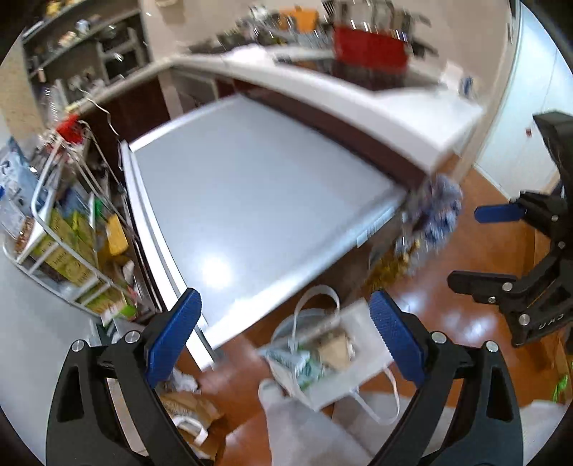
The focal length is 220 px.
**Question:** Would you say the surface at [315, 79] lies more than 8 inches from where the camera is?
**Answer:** Yep.

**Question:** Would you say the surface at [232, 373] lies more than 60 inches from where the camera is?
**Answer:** Nope.

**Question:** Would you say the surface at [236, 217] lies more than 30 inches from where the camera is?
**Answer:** Nope.

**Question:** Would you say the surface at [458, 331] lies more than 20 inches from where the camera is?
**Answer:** Yep.

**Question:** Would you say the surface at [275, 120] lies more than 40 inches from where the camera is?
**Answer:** Nope.

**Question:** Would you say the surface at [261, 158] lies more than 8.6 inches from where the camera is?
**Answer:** Yep.

